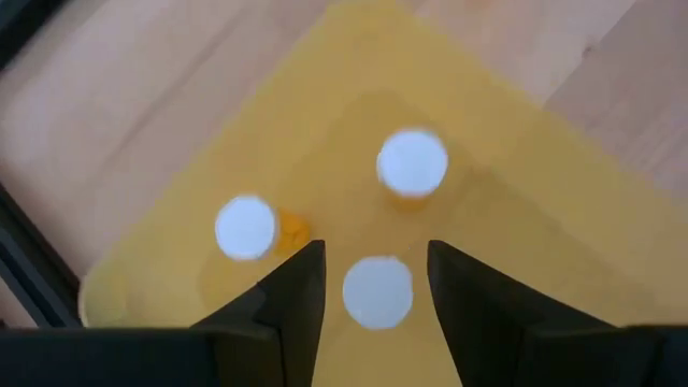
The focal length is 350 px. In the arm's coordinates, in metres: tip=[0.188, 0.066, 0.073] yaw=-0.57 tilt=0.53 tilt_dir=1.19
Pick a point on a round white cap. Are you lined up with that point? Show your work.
Round white cap: at (378, 286)
Where the gripper would land: (380, 257)
Gap right in the picture ~ -0.001 m
Gap up in the picture ~ -0.010 m
Picture right, in the arm's axes = (cos(yaw), sin(yaw)) = (cos(-0.57), sin(-0.57)) = (0.842, -0.540)
Picture up, in the arm's axes = (-sin(yaw), cos(yaw)) = (0.540, 0.842)
Move = gap right * picture right + gap up * picture up = -0.001 * (0.842, -0.540) + (-0.010) * (0.540, 0.842) = (-0.006, -0.008) m
Target = tip + move = (0.188, 0.066) + (-0.006, -0.008) = (0.182, 0.058) m
Length of the move = sqrt((-0.006)**2 + (-0.008)**2) = 0.010 m
Lined up (within 0.02 m)? 0.010 < 0.02, so yes
